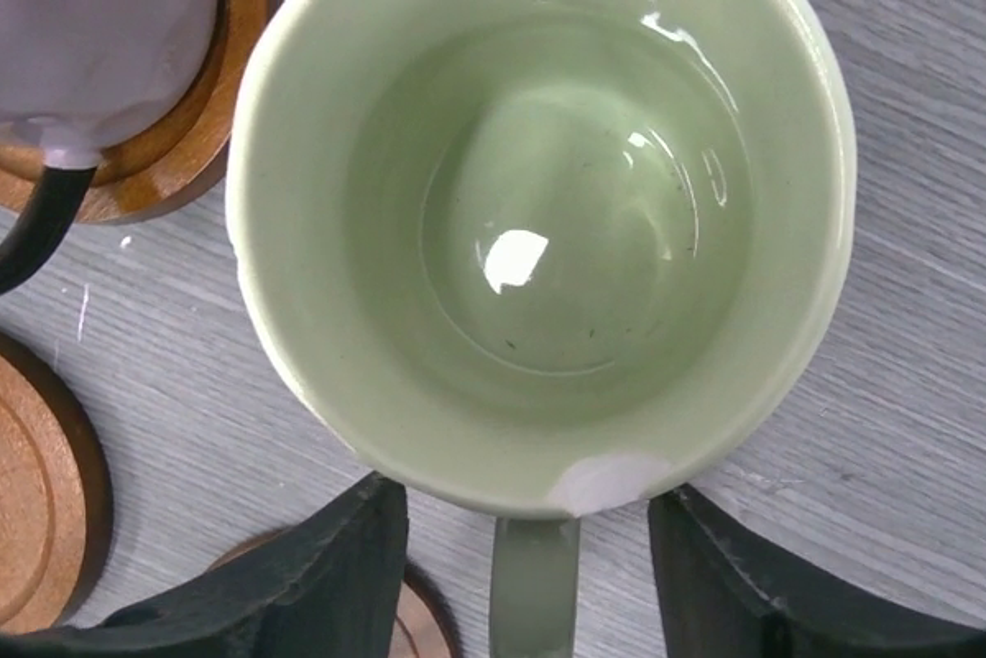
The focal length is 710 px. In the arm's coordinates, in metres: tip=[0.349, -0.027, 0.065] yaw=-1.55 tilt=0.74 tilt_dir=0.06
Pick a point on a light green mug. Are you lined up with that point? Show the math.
Light green mug: pixel (543, 247)
Going straight down, the gripper lands at: (526, 489)
Error right in the image ≈ 0.003 m
Error up in the image ≈ 0.050 m
Image right, in the arm's axes = (cos(yaw), sin(yaw)) = (cos(-1.55), sin(-1.55)) = (0.021, -1.000)
Image up, in the arm's axes = (-sin(yaw), cos(yaw)) = (1.000, 0.021)
Move = error right × image right + error up × image up = 0.003 × (0.021, -1.000) + 0.050 × (1.000, 0.021) = (0.050, -0.002) m
Target = tip + move = (0.349, -0.027) + (0.050, -0.002) = (0.399, -0.029) m
Distance to move = √(0.050² + (-0.002)²) = 0.050 m
Lined up (within 0.02 m)? 0.050 ≥ 0.02, so no
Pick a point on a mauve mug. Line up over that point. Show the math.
Mauve mug: pixel (33, 66)
Going straight down, the gripper lands at: (526, 489)
Error right in the image ≈ -0.092 m
Error up in the image ≈ 0.083 m
Image right, in the arm's axes = (cos(yaw), sin(yaw)) = (cos(-1.55), sin(-1.55)) = (0.021, -1.000)
Image up, in the arm's axes = (-sin(yaw), cos(yaw)) = (1.000, 0.021)
Move = error right × image right + error up × image up = -0.092 × (0.021, -1.000) + 0.083 × (1.000, 0.021) = (0.081, 0.094) m
Target = tip + move = (0.349, -0.027) + (0.081, 0.094) = (0.430, 0.067) m
Distance to move = √(0.081² + 0.094²) = 0.124 m
Lined up to begin with (within 0.02 m)? 0.124 ≥ 0.02, so no
